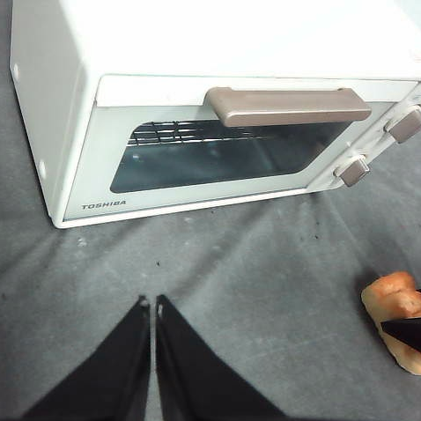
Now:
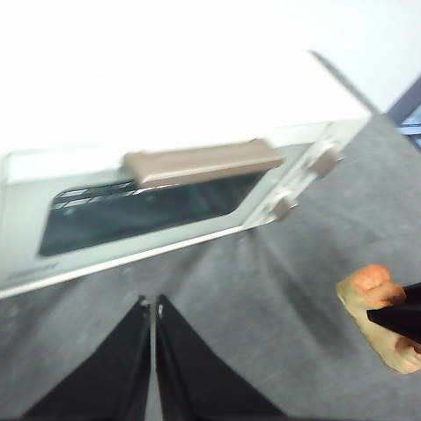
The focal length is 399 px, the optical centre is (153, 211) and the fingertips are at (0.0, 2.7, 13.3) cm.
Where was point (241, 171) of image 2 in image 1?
[323, 119]
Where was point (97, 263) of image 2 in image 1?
[162, 207]
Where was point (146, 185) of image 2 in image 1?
[229, 122]
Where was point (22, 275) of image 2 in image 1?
[94, 206]
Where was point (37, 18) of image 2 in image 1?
out of view
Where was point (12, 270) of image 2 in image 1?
[86, 201]
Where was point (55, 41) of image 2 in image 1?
out of view
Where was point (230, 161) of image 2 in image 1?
[314, 107]
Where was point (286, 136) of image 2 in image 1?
[371, 91]
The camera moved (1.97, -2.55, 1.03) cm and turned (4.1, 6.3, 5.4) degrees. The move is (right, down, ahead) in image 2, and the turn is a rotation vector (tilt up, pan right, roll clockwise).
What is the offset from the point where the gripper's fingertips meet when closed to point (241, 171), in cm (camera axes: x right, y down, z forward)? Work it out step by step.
Match in image 1: (323, 119)
Lens distortion: small
Corrected for the turn = (323, 119) rotated by (-4.1, -6.3, -5.4) degrees = (264, 139)
Shift in y = 139 - 171 = -32 px
Pixels from centre = 139 - 211 = -72 px
Depth = (focal length · move down - pixels from centre · move ahead) / shift = (399 · (-2.55) - (-72) · 1.03) / (-32) = (-1017.45 - (-74.16)) / (-32) = -943.29 / (-32) = 29.5 cm
Right of the camera = (x - centre x) · depth / focal length = (241 - 153) · 29.5 / 399 = 6.5 cm
Down from the camera = (y - centre y) · depth / focal length = (171 - 211) · 29.5 / 399 = -3.0 cm
From the fingertips = (right, down, depth) - fingertips = (6.5, -3.0, 29.5) - (0.0, 2.7, 13.3) = (6.5, -5.7, 16.2) cm
If I closed now, would that point be between the fingertips? no
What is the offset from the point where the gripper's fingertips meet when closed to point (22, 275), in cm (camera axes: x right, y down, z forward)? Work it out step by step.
Match in image 1: (94, 206)
Lens distortion: small
Corrected for the turn = (94, 206) rotated by (-4.1, -6.3, -5.4) degrees = (49, 243)
Shift in y = 243 - 275 = -32 px
Pixels from centre = 243 - 211 = 32 px
Depth = (focal length · move down - pixels from centre · move ahead) / shift = (399 · (-2.55) - 32 · 1.03) / (-32) = (-1017.45 - 32.96) / (-32) = -1050.41 / (-32) = 32.8 cm
Right of the camera = (x - centre x) · depth / focal length = (22 - 153) · 32.8 / 399 = -10.8 cm
Down from the camera = (y - centre y) · depth / focal length = (275 - 211) · 32.8 / 399 = 5.3 cm
From the fingertips = (right, down, depth) - fingertips = (-10.8, 5.3, 32.8) - (0.0, 2.7, 13.3) = (-10.8, 2.6, 19.5) cm
If I closed now, would that point be between the fingertips? no
